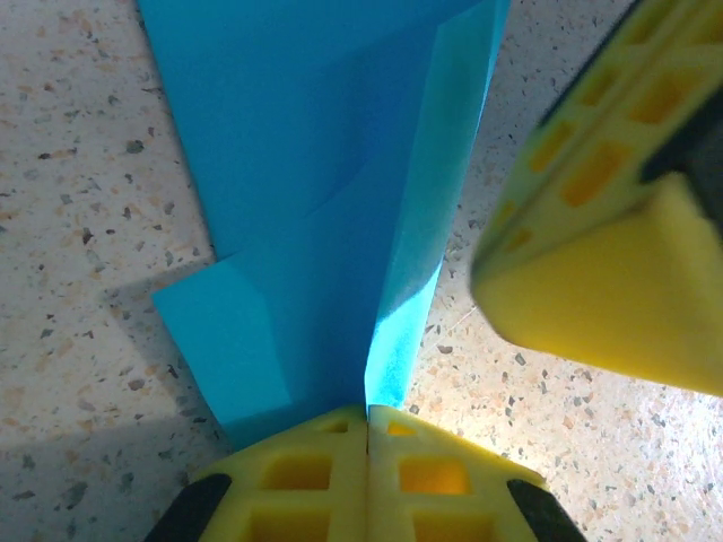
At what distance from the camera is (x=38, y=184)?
0.089m

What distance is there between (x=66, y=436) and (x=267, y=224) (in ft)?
0.185

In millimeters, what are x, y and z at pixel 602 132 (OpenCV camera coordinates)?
(35, -20, 63)

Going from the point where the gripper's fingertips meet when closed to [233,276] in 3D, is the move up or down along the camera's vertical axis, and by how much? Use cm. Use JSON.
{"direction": "up", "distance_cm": 3.3}

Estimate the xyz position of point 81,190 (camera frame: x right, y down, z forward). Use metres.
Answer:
(-0.059, -0.017, 0.092)

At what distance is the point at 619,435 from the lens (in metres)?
0.122

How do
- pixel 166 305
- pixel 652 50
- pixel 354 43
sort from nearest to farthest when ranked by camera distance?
pixel 652 50, pixel 166 305, pixel 354 43

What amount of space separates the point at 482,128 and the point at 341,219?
61mm

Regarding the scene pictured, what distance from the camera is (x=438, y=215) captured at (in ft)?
0.356

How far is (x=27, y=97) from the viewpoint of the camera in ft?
0.304

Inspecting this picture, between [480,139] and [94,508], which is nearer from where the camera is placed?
[94,508]

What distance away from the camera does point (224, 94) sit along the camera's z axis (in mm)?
106

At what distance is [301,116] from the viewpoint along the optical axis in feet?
0.360

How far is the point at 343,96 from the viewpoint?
0.115m

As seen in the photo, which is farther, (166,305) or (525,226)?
(166,305)

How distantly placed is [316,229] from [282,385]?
3.6 centimetres

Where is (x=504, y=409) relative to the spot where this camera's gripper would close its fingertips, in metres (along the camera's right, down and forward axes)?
(0.035, 0.001, 0.019)

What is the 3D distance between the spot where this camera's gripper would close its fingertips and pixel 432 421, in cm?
1.9

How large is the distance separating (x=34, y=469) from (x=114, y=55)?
0.089 m

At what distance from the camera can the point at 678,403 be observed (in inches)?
5.23

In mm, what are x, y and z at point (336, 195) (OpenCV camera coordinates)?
(-6, -18, 107)

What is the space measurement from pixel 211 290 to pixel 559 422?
0.095m

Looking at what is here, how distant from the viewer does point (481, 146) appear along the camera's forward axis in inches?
5.26

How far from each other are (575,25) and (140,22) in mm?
153

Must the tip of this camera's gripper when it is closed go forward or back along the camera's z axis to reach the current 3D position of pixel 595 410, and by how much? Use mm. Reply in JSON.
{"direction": "forward", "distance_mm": 29}

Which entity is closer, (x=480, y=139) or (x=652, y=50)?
(x=652, y=50)

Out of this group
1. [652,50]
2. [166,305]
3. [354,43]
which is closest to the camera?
[652,50]
